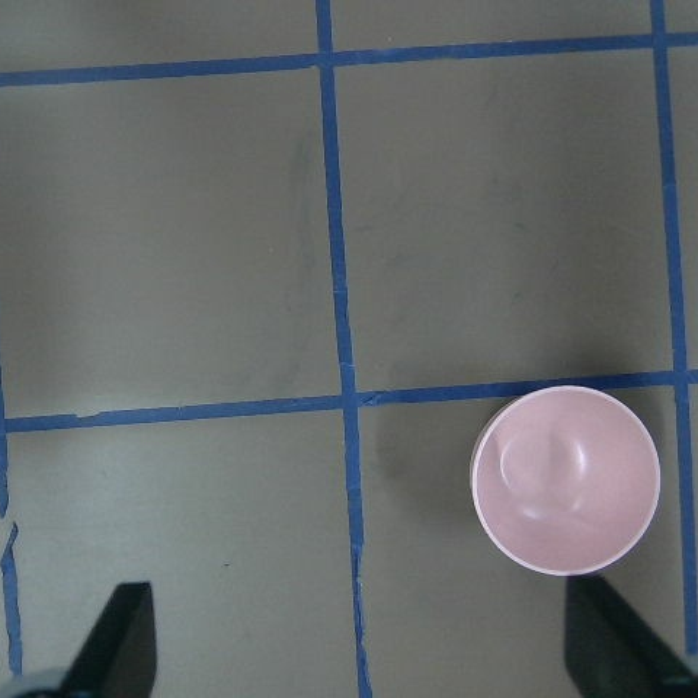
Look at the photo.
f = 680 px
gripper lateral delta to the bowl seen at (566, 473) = right: 0.166 metres
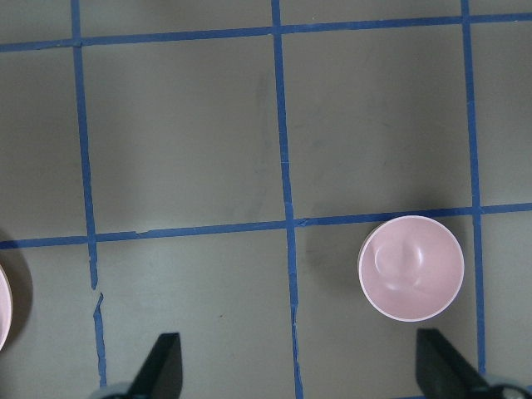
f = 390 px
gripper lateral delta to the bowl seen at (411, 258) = right: 0.162 metres
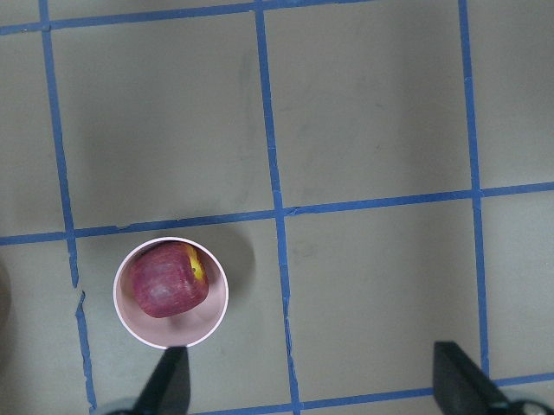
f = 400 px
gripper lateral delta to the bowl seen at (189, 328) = left: 0.115 metres
